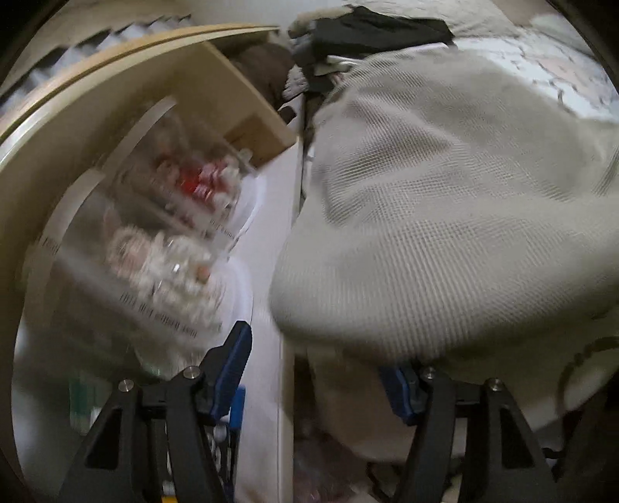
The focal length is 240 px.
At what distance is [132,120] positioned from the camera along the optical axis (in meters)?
0.178

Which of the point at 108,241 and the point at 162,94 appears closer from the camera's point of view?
the point at 108,241

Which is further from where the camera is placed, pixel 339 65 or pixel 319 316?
pixel 339 65

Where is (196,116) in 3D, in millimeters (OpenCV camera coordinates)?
(-164, -221, 275)

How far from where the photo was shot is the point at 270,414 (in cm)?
18.2

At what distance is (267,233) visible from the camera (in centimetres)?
29.5

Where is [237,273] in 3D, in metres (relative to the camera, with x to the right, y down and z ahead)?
(-0.083, 0.010, 0.273)

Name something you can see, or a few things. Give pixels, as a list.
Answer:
- beige waffle-knit garment [444, 216]
- black garment [371, 30]

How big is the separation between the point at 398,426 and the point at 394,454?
0.028 meters

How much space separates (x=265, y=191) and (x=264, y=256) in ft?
0.404

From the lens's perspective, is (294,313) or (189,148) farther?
(189,148)

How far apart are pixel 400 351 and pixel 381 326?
12 mm

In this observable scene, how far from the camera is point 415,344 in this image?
7.8 centimetres

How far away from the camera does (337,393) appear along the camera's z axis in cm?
18.4

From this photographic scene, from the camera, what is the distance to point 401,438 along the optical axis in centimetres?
13.5

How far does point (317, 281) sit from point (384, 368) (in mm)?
53

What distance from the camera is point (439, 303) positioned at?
0.075 m

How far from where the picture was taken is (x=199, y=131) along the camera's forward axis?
28.3cm
